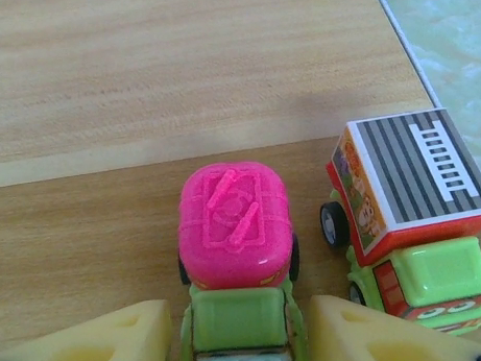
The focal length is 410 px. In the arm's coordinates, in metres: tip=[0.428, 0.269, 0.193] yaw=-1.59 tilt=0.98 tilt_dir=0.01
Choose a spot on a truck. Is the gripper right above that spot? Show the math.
Truck: at (409, 207)
Going straight down, the gripper lands at: (240, 317)
Offset right in the image ≈ 0.037 m
Offset up in the image ≈ 0.019 m
Image right, in the arm's axes = (cos(yaw), sin(yaw)) = (cos(-1.59), sin(-1.59)) = (-0.019, -1.000)
Image up, in the arm's axes = (-sin(yaw), cos(yaw)) = (1.000, -0.019)
Move = offset right * image right + offset up * image up = 0.037 * (-0.019, -1.000) + 0.019 * (1.000, -0.019) = (0.018, -0.037) m
New position = tip + move = (0.428, 0.269) + (0.018, -0.037) = (0.446, 0.232) m
Distance to move = sqrt(0.018^2 + (-0.037)^2) = 0.041 m
Lined up (within 0.02 m)? 0.041 >= 0.02, so no
